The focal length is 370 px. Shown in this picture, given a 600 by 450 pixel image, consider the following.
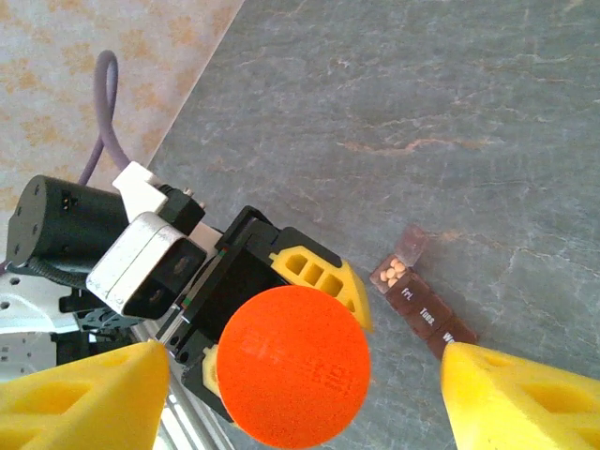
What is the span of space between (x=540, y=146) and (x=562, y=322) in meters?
0.16

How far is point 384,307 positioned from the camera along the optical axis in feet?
1.28

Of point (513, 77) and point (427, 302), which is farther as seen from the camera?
point (513, 77)

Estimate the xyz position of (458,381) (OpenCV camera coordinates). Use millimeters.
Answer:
(36, 37, 84)

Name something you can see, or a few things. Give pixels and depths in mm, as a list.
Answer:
- containers [423, 307]: 347 mm

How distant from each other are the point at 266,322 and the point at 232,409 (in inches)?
1.08

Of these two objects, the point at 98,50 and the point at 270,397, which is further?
the point at 98,50

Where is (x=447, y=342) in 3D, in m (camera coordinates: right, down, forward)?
(0.129, 0.109, 0.328)

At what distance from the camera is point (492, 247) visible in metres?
0.35

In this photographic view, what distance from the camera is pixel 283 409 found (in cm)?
11.1

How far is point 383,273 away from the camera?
380mm

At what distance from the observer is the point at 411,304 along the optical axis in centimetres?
35.3

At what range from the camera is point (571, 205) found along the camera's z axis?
1.052ft

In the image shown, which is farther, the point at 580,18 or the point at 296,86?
the point at 296,86

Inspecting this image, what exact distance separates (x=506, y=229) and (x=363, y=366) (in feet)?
0.95

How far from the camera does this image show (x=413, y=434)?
1.131ft

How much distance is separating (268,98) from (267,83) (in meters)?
0.03

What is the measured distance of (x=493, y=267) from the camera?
34.2cm
